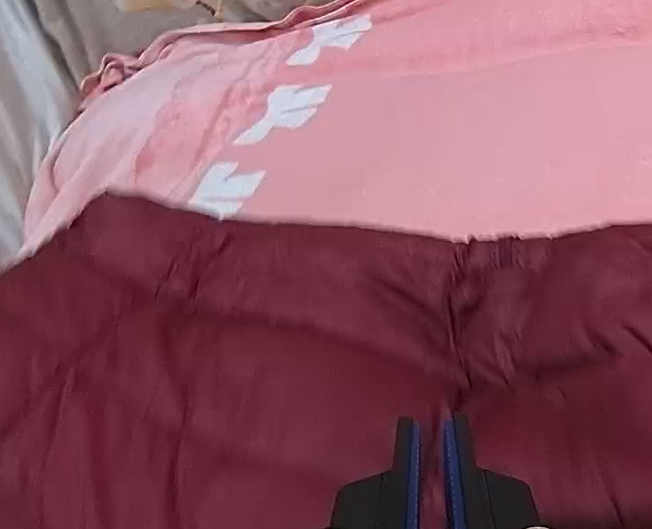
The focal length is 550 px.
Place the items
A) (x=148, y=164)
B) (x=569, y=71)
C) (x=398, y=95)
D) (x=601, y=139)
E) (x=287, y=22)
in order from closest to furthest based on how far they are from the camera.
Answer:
(x=601, y=139)
(x=569, y=71)
(x=398, y=95)
(x=148, y=164)
(x=287, y=22)

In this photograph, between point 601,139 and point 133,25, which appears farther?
point 133,25

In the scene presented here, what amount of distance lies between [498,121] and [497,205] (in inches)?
4.30

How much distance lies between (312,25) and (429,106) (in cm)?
32.0

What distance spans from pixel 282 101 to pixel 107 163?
235 mm

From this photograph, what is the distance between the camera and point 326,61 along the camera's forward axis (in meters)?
0.627

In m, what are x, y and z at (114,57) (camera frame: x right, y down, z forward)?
(-0.359, -0.339, 0.827)

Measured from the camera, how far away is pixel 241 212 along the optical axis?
0.478 meters

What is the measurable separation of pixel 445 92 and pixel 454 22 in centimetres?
14.4

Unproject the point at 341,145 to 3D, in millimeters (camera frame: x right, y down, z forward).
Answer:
(12, -106, 486)

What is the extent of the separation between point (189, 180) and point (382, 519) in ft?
1.779

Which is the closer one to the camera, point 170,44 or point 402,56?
point 402,56

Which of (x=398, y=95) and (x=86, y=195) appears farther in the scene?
(x=86, y=195)

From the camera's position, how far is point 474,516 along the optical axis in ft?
0.266

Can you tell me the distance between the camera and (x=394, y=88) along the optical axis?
532mm

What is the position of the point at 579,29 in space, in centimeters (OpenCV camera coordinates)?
(23.3, -23.3, 46.0)

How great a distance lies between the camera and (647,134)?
1.007ft

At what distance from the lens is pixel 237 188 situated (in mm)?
512

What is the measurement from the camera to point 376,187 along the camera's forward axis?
0.406 metres

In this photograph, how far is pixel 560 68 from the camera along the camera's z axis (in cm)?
42.3

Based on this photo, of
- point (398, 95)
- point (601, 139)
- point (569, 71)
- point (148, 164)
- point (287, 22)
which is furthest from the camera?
point (287, 22)

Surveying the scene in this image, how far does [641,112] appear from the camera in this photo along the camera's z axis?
0.327 meters

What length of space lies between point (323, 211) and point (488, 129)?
0.456ft
